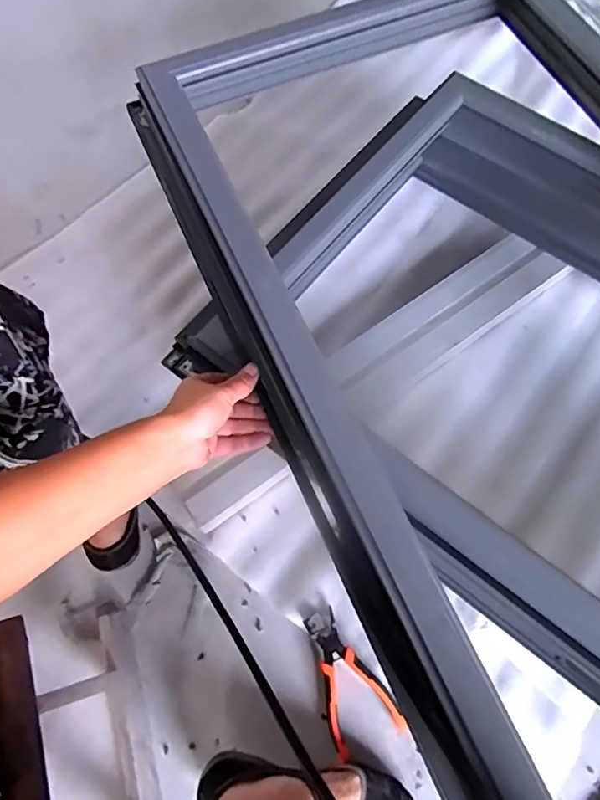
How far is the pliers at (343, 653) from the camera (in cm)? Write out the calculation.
Edge pixels: (325, 605), (344, 762)
True size parallel to the image plane ≈ 20.0 cm
Size in pixels = √((344 − 325)² + (762 − 605)²) = 158 px
Focal length ≈ 530 px
Distance from the camera = focal length × true size / size in pixels = 530 × 20.0 / 158 = 67.1 cm
